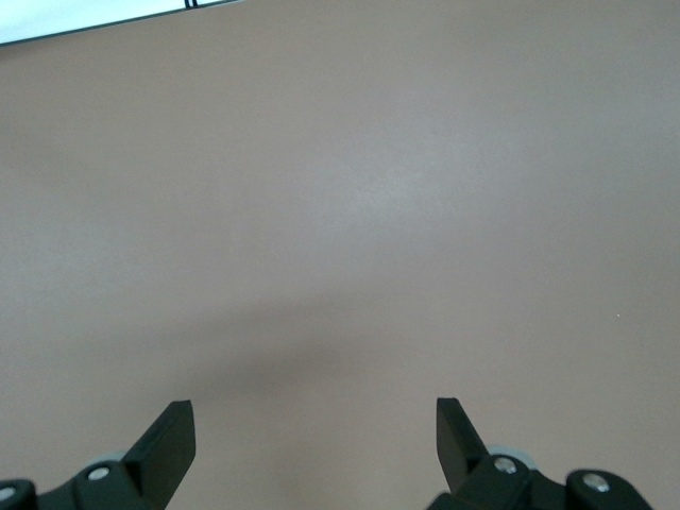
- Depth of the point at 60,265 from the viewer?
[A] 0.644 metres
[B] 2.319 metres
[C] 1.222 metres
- [A]
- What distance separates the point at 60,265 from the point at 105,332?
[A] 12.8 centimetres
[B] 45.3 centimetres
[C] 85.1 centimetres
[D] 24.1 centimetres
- [A]
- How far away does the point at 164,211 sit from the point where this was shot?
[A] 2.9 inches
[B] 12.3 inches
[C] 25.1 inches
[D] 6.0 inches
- [C]
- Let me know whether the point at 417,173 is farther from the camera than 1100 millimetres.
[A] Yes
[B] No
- [B]
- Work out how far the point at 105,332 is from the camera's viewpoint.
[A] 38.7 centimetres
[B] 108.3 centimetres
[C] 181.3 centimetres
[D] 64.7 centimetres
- [D]
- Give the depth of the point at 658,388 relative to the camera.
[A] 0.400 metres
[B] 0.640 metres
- [B]
